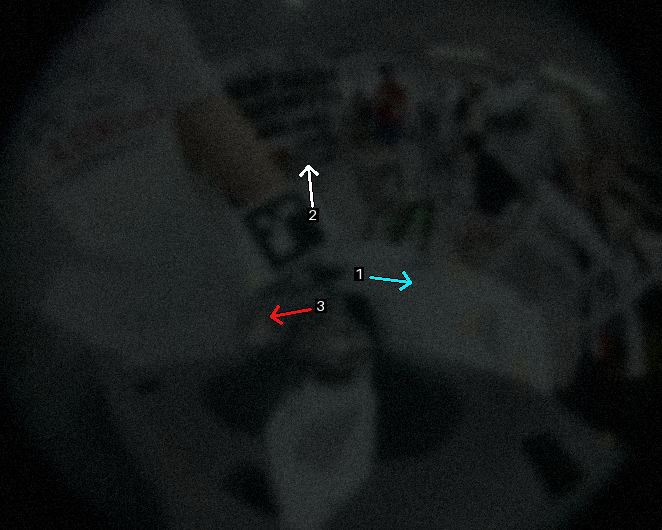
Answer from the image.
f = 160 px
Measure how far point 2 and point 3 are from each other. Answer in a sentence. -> I get 121.6 cm.
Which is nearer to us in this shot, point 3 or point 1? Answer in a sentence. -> Point 3 is closer to the camera.
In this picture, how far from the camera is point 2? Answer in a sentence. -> It's roughly 104.8 cm from the lens.
